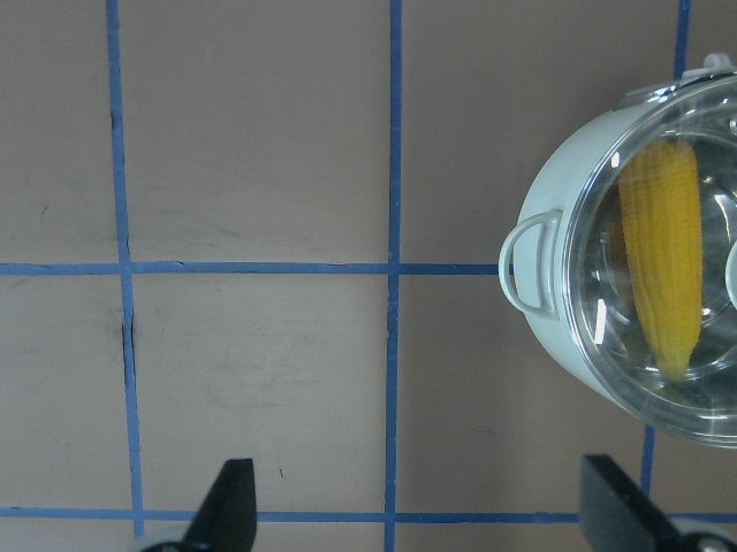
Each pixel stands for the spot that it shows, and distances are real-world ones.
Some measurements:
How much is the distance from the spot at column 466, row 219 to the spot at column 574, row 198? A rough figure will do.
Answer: My estimate is 13 cm.
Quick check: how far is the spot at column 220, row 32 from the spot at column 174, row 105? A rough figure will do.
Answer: Around 7 cm.
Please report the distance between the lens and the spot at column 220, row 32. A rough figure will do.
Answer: About 45 cm from the camera.
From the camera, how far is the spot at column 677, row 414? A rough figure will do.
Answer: Maybe 38 cm.
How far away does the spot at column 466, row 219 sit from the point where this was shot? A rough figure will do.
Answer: It's roughly 47 cm from the lens.
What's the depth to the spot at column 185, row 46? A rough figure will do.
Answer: It's 45 cm away.
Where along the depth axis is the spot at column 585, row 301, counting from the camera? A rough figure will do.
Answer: 35 cm or so.
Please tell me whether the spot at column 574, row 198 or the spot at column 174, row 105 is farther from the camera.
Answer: The spot at column 174, row 105 is further.
